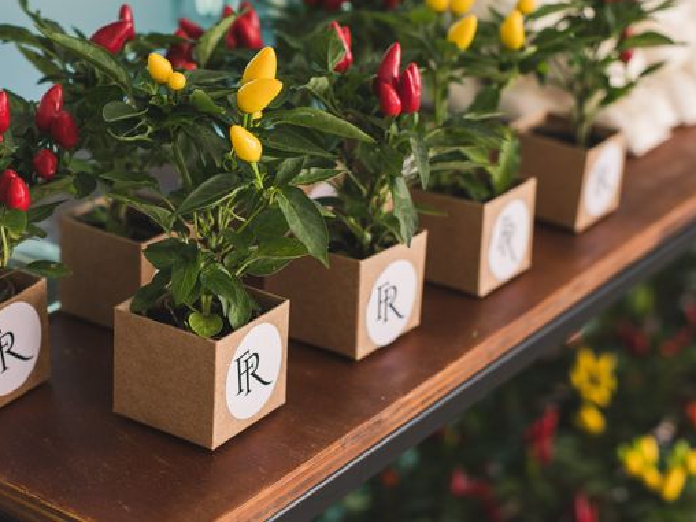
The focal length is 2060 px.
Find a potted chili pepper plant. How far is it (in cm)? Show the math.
Location: (221, 245)
Opposite edges: (182, 437), (270, 48)
Apparent size = √((270 - 182)² + (437 - 48)²) = 399 px
Physical size ≈ 22.5 cm
Distance from the camera = focal length · physical size / apparent size = 2060 · 22.5 / 399 = 116.2 cm
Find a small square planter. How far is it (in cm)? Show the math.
Location: (200, 373)
Opposite edges: (113, 381), (285, 366)
Apparent size = √((285 - 113)² + (381 - 366)²) = 173 px
Physical size ≈ 9.9 cm
Distance from the camera = focal length · physical size / apparent size = 2060 · 9.9 / 173 = 117.9 cm
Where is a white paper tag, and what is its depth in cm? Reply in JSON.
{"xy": [8, 350], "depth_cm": 119.6}
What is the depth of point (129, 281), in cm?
128.8
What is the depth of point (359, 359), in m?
1.296
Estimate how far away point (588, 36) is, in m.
1.442
